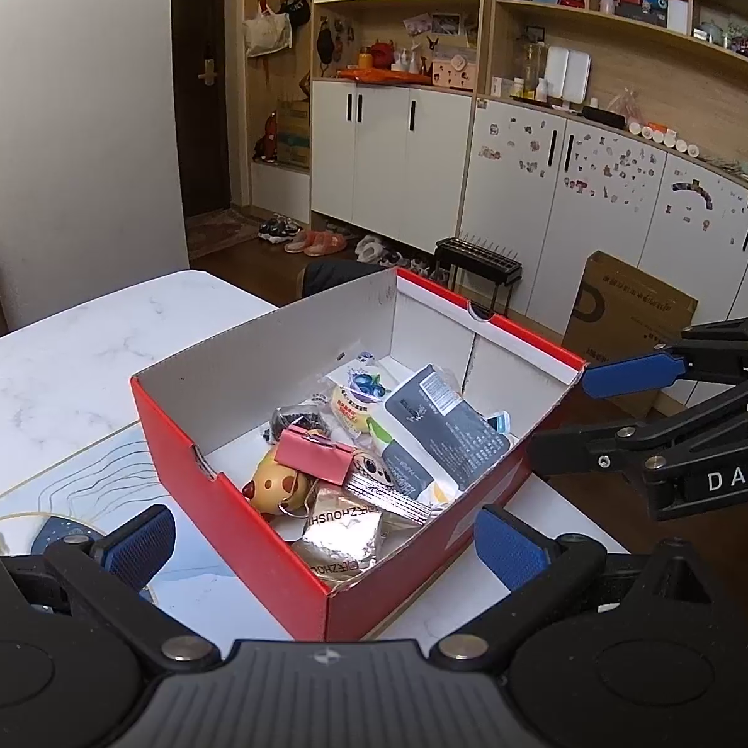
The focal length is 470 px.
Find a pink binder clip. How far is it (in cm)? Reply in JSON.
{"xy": [315, 459], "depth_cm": 31.5}
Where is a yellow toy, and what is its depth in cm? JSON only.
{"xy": [276, 487], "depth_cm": 31.4}
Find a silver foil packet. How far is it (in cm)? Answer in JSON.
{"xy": [347, 534], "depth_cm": 28.6}
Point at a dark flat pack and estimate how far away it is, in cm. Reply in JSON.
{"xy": [447, 427], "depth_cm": 31.7}
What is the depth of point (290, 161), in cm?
253.2
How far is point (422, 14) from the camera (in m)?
1.765
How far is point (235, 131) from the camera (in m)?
2.677
